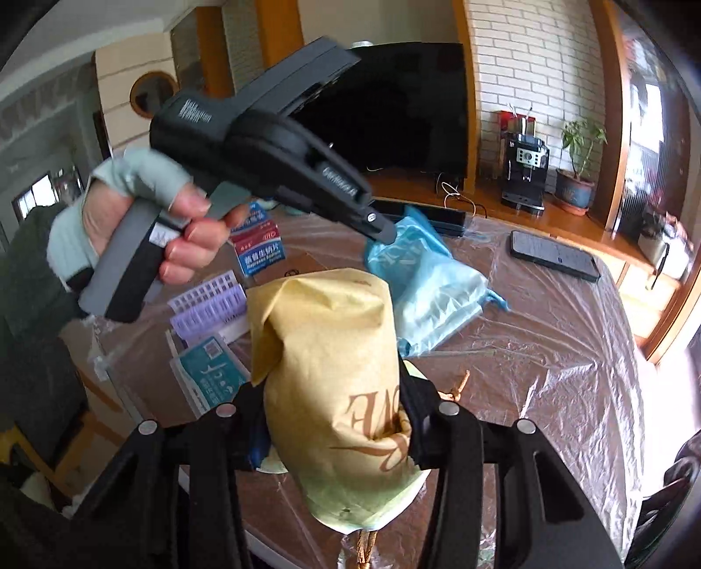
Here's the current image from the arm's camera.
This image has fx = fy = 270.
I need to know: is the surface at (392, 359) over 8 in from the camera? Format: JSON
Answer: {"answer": false}
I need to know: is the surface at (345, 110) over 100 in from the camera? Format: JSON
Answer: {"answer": false}
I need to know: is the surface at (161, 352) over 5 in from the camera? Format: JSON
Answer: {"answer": true}
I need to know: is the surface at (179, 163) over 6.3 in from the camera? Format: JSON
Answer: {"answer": false}
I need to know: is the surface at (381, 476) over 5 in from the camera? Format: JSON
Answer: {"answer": false}
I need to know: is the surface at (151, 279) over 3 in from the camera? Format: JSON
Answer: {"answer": true}
